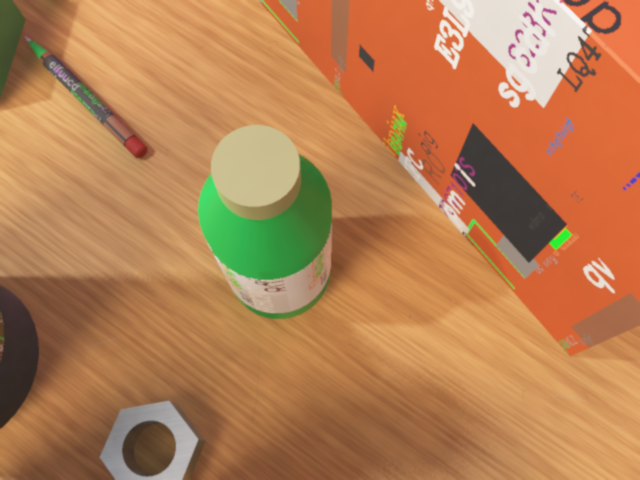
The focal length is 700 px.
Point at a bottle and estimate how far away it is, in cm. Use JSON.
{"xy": [268, 222], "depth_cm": 24.6}
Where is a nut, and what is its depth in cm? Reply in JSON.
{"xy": [132, 429], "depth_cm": 31.7}
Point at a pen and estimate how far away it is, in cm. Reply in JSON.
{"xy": [90, 101], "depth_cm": 37.9}
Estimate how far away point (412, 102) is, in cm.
31.5
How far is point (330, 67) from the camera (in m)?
0.376
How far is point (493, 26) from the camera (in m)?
0.227
